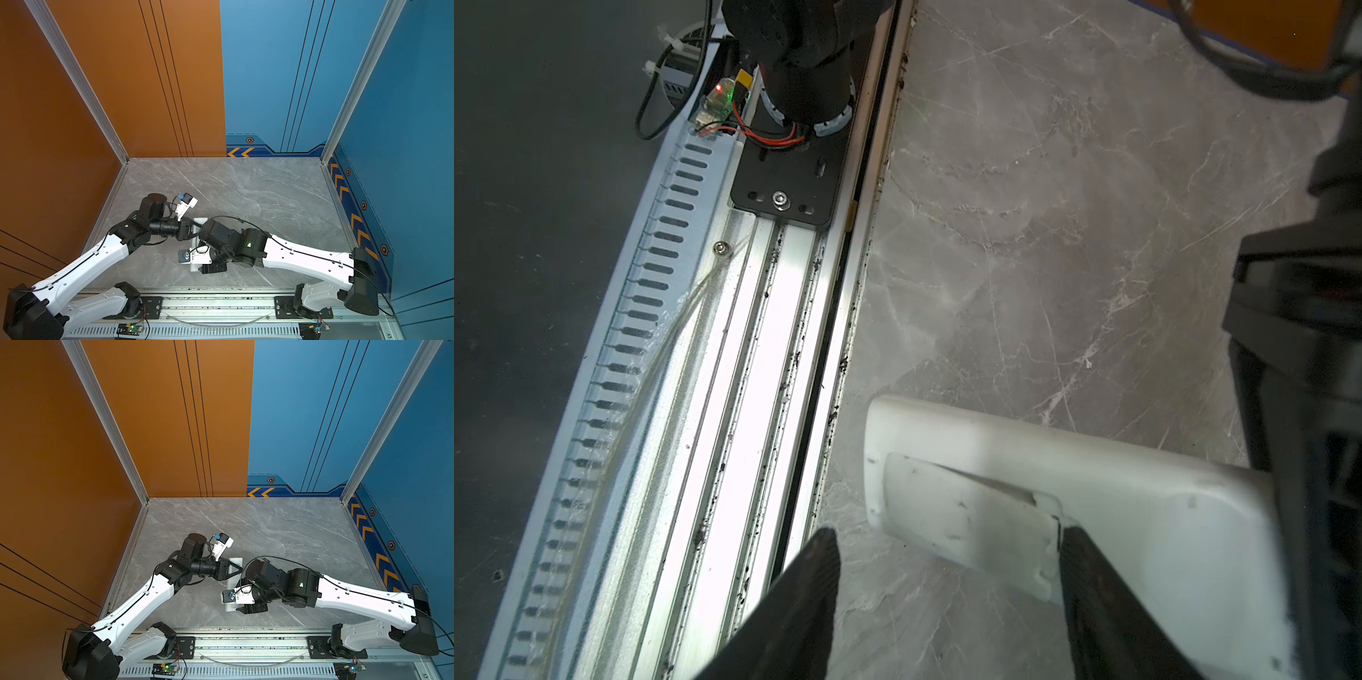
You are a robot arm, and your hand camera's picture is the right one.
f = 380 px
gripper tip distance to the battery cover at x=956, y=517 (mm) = 23
